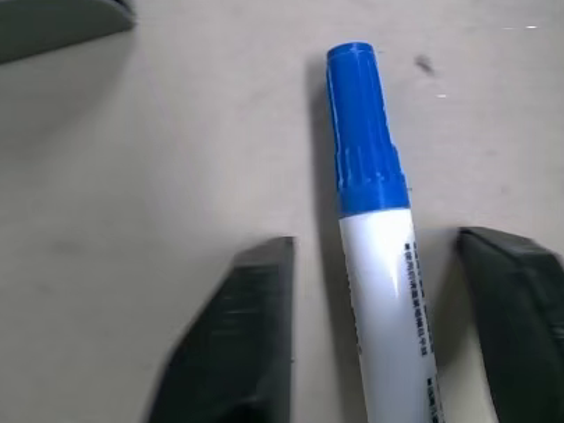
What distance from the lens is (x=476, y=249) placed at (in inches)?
3.90

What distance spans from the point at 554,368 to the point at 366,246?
1.59 inches

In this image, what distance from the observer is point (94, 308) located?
0.373 feet

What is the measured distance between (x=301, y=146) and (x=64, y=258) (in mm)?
54

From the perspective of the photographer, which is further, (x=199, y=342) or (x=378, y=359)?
(x=378, y=359)

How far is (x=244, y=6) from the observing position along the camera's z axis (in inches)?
4.59

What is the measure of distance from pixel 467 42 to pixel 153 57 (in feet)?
0.216

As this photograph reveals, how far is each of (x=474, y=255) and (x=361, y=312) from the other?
0.024 metres

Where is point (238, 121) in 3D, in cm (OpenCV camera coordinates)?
(-0.9, -1.9, 11.4)

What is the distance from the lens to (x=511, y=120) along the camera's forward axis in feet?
0.347

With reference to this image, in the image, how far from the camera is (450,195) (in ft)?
0.347

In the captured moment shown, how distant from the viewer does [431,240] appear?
0.105m

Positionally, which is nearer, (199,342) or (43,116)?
(199,342)

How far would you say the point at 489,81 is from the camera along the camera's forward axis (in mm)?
107

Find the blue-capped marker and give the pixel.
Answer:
(382, 299)

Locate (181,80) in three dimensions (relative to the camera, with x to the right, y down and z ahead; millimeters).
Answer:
(-21, -28, 117)

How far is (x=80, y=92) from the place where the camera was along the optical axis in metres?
0.119

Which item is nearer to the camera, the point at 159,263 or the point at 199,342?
the point at 199,342
